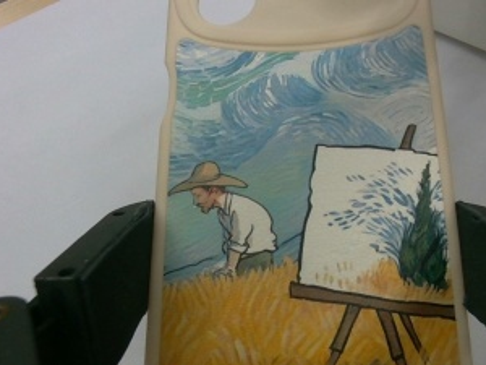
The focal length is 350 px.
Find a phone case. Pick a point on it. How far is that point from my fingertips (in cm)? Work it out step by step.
Where the fingertips would meet: at (303, 218), depth ≈ 11.4 cm
Phone case: at (305, 296), depth ≈ 7.9 cm
Ahead = object depth - fingertip depth = 7.9 - 11.4 = -3.5 cm
Right of the fingertips ≈ -0.3 cm
Down from the fingertips ≈ 1.5 cm
Distance = √(ahead² + right² + down²) = √((-3.5)² + (-0.3)² + 1.5²) = 3.8 cm
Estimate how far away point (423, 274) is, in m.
0.08
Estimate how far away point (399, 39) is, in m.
0.09
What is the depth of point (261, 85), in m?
0.09
